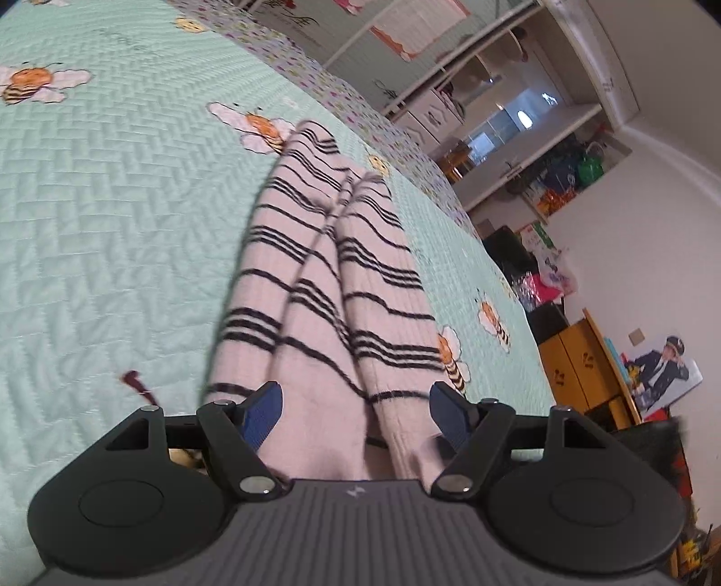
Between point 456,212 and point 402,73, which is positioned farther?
point 402,73

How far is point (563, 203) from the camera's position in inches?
86.83

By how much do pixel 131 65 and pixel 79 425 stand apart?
40.8 centimetres

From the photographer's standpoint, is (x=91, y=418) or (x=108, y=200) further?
(x=108, y=200)

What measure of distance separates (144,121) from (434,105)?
89.74 inches

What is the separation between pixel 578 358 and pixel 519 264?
77.6cm

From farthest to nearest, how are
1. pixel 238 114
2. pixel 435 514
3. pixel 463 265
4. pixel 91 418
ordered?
pixel 463 265 > pixel 238 114 > pixel 91 418 > pixel 435 514

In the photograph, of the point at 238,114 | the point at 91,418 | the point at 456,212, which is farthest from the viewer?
the point at 456,212

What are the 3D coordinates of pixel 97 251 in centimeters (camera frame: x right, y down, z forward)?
(-15.1, -3.2, 15.2)

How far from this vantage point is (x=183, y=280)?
0.633 feet

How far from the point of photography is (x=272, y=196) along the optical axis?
11.23 inches

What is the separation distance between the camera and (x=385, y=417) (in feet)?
0.720

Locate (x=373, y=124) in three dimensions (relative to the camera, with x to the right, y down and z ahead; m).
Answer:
(0.066, -0.631, 1.045)

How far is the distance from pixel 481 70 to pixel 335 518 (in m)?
2.803

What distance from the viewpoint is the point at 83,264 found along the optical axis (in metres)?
0.141

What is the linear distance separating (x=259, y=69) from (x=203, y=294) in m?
0.637

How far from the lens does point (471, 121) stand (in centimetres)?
391.5

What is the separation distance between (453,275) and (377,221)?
1.099 ft

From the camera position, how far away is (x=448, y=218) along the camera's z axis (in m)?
0.908

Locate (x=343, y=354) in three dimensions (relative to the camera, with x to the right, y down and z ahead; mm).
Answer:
(-8, 33, 226)

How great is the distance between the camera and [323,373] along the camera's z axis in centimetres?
19.8

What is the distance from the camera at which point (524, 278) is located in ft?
5.740

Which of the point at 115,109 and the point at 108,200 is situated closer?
the point at 108,200
